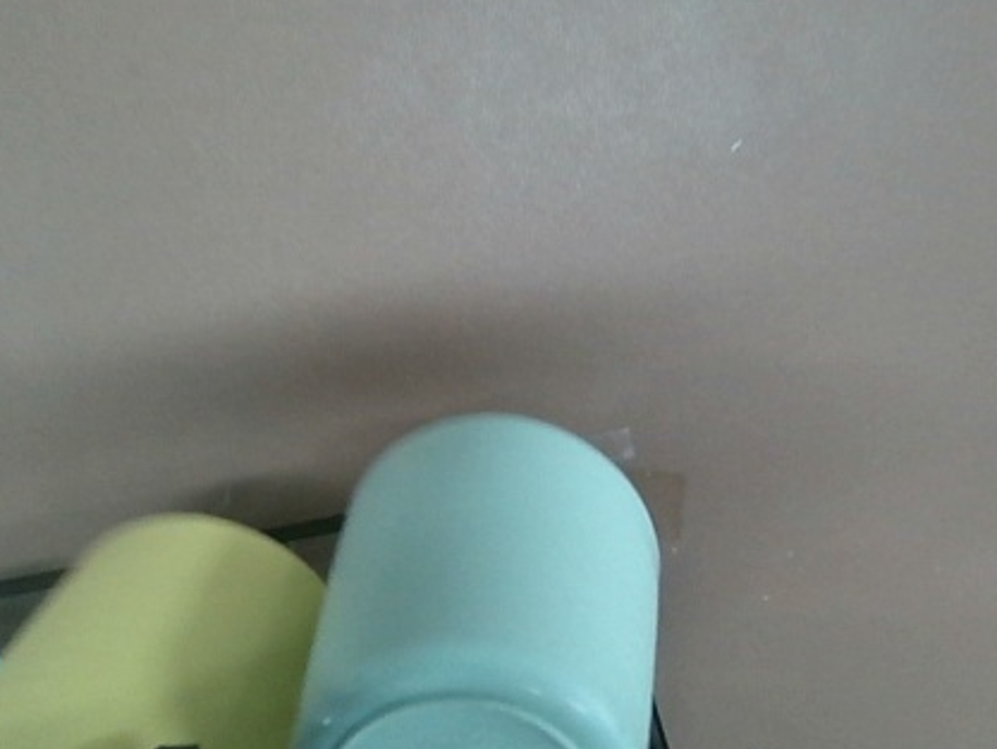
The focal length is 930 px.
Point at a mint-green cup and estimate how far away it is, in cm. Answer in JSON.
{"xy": [479, 673], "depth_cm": 15.2}
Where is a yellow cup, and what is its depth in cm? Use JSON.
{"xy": [96, 697], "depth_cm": 16.9}
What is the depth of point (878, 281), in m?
0.288
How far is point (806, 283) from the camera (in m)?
0.287
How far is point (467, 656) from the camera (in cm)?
15.3
